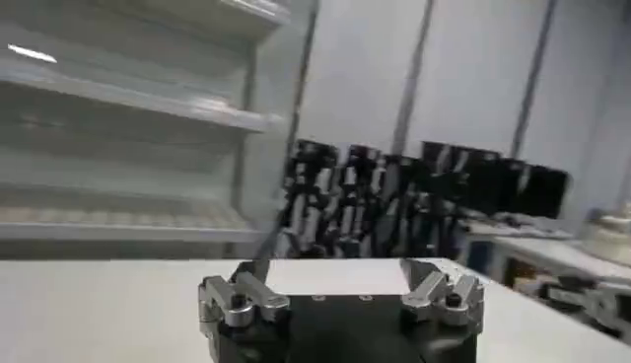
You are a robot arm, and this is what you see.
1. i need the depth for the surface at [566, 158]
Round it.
The distance between the lens and the surface at [566, 158] is 10 feet.
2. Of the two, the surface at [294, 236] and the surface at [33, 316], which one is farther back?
Ranking the surface at [294, 236] and the surface at [33, 316] by depth, the farther comes out as the surface at [294, 236].
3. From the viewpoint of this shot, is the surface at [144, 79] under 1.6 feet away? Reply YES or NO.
NO.
